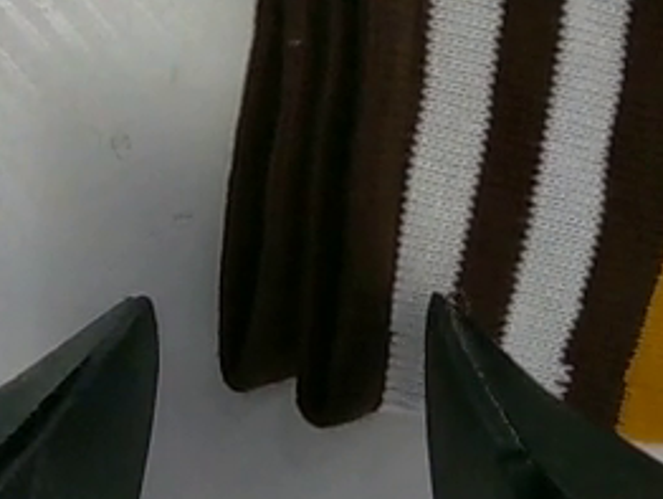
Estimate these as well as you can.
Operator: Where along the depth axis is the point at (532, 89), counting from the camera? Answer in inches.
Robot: 6.1
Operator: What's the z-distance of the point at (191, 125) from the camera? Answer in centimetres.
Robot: 14.8
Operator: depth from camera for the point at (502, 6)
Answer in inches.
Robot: 6.0
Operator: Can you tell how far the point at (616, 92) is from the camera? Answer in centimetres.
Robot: 15.7
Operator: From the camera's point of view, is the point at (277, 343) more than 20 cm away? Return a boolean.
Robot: false
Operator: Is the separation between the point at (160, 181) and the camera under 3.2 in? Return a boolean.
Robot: false
